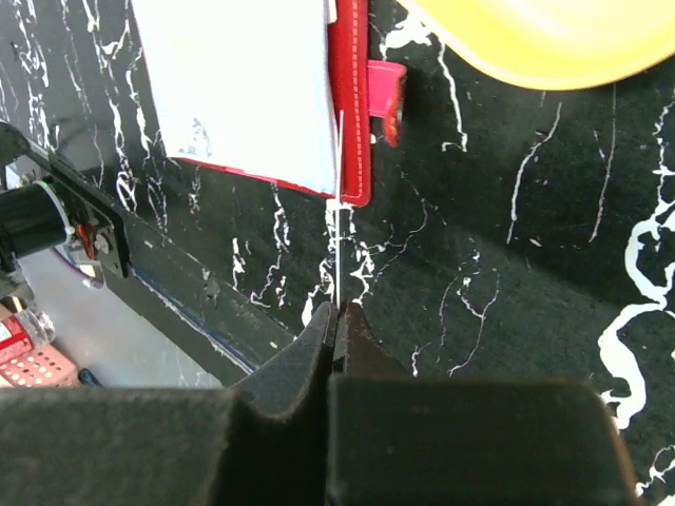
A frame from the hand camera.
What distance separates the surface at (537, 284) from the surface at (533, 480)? 15.7 centimetres
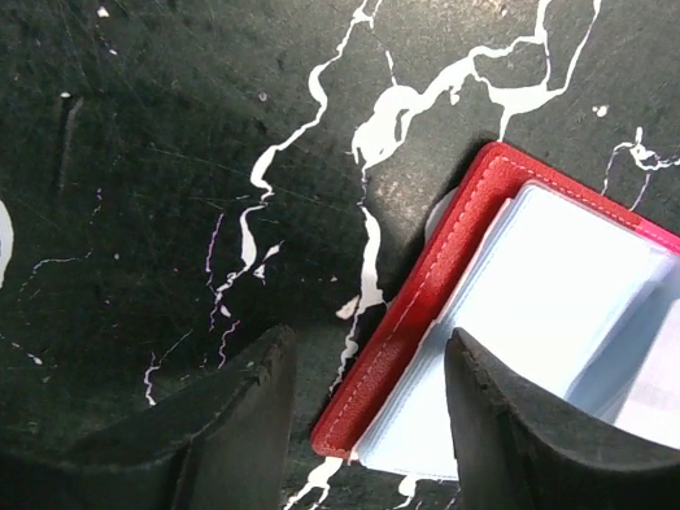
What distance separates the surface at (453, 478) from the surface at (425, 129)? 11.3 centimetres
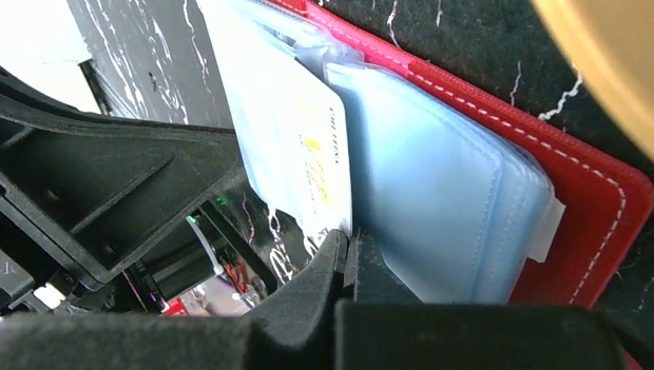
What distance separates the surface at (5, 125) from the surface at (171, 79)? 13.0 centimetres
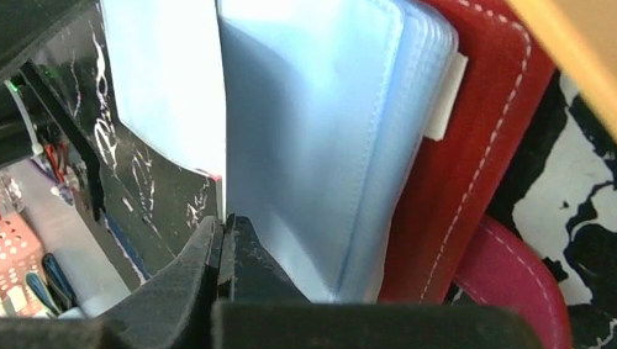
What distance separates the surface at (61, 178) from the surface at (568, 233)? 37.9 centimetres
